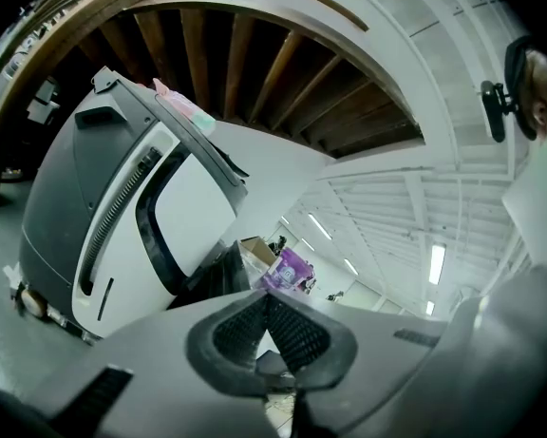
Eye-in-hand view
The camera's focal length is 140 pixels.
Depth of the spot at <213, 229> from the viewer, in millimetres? 419 millimetres
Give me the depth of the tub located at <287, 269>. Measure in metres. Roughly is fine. 0.55 metres
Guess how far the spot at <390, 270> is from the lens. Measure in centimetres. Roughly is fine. 327 centimetres
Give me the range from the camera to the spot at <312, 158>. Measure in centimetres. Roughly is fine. 188 centimetres
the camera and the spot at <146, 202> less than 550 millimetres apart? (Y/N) Y
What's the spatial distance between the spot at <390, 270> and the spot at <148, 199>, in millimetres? 4909 millimetres
